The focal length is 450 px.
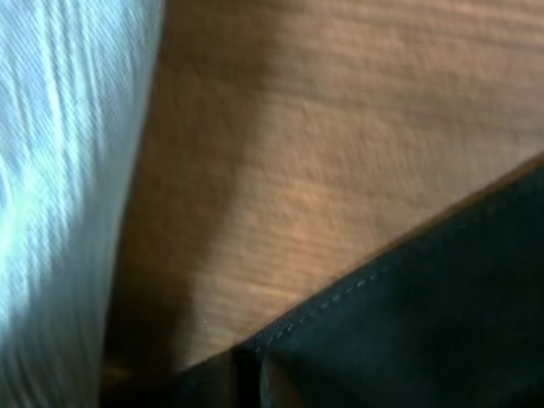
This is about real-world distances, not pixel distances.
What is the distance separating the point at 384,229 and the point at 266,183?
27mm

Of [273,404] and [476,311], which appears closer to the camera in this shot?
[273,404]

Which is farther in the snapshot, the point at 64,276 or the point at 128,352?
the point at 128,352

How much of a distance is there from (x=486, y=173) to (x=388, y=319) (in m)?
0.038

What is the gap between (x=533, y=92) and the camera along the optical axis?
9.5cm

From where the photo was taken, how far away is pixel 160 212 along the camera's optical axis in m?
0.097

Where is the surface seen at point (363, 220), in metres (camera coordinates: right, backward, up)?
(0.019, -0.097, -0.004)

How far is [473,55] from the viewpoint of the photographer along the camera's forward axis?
9.4cm

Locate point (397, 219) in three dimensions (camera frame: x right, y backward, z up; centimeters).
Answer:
(2.7, -9.8, -0.3)

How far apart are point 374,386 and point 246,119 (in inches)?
2.60

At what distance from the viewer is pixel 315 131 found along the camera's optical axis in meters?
0.095

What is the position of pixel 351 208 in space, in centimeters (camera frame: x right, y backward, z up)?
(1.7, -9.7, -0.1)

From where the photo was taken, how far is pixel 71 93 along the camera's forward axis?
6.0cm

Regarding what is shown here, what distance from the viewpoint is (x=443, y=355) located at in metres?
0.102

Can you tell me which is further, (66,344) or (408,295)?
(408,295)

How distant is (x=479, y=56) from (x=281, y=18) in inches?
1.61

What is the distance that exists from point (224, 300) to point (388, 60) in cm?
6.1

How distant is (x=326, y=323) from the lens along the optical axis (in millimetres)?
101

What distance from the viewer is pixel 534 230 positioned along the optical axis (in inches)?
3.90

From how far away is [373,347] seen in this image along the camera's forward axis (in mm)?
101

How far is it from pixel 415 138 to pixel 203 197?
0.046 meters
